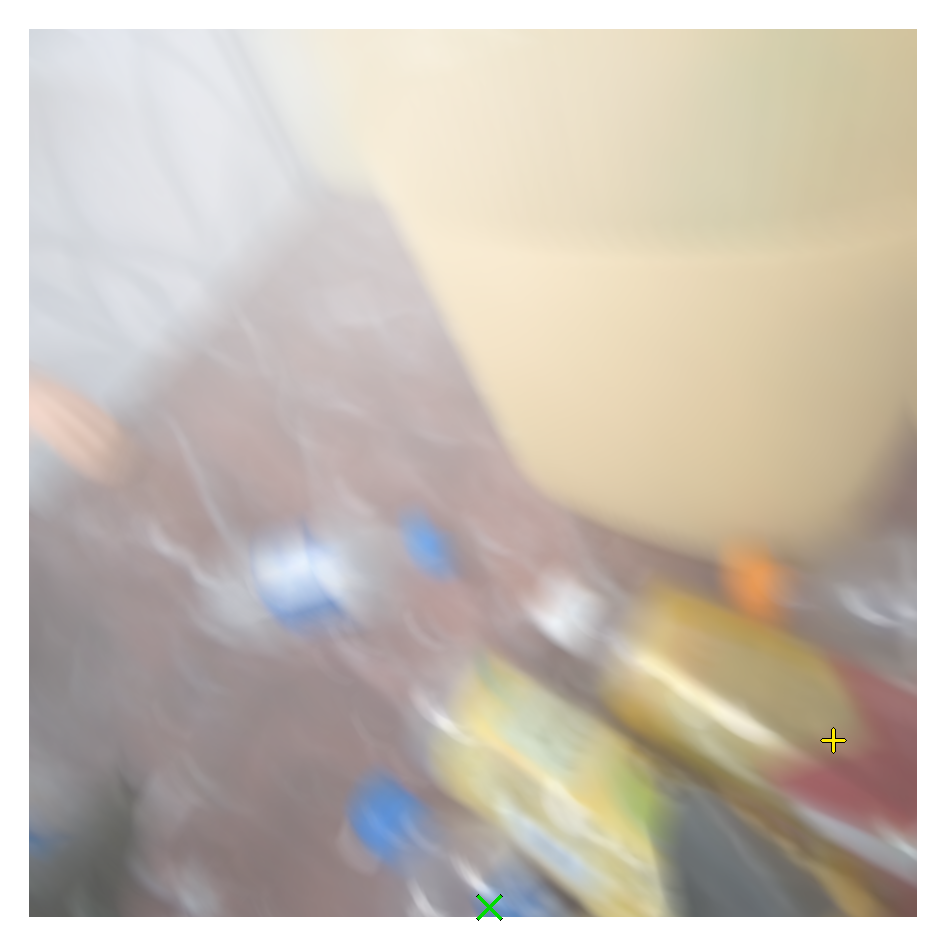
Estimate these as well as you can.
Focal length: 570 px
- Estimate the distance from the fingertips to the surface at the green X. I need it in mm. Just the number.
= 163
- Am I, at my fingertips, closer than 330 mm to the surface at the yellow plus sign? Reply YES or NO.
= YES.
